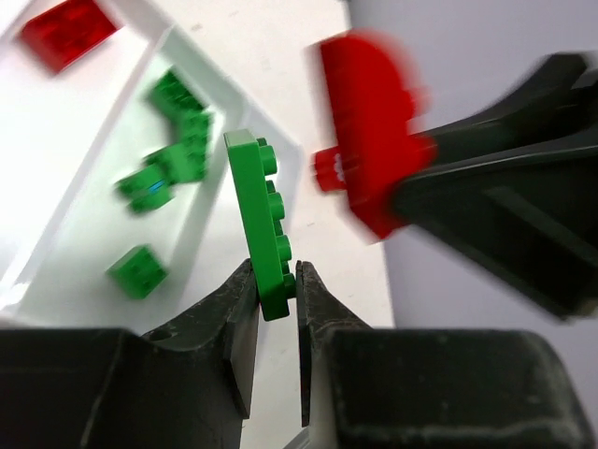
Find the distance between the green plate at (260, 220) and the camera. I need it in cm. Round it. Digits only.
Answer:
12
